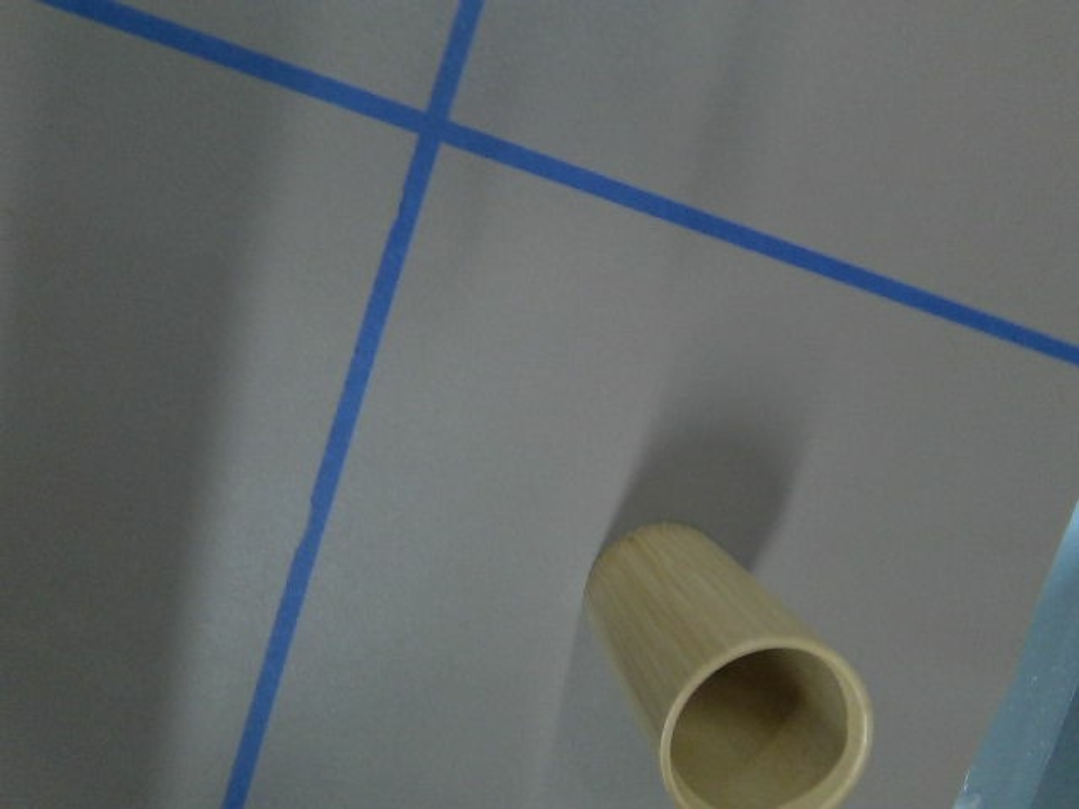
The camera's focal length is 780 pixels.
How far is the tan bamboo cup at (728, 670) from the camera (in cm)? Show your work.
True size ≈ 7.2 cm
Edges: (638, 711), (814, 633)
Apparent size = √((814 − 638)² + (711 − 633)²) = 193 px
Distance from the camera = focal length × true size / apparent size = 780 × 7.2 / 193 = 29.1 cm
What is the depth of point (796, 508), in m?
0.411
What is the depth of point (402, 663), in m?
0.388
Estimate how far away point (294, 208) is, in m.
0.342
